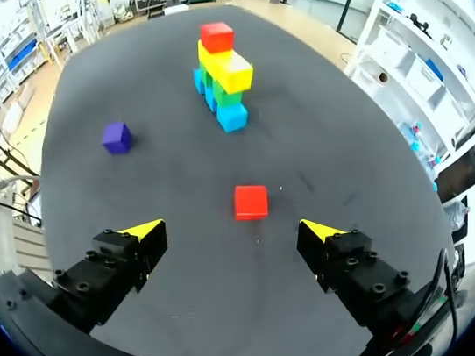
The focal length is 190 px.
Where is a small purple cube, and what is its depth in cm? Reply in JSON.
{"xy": [116, 139], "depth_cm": 19.4}
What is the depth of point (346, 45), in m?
2.30
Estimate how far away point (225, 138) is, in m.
0.24
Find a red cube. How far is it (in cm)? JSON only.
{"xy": [251, 198], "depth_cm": 17.5}
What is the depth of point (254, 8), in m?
2.70
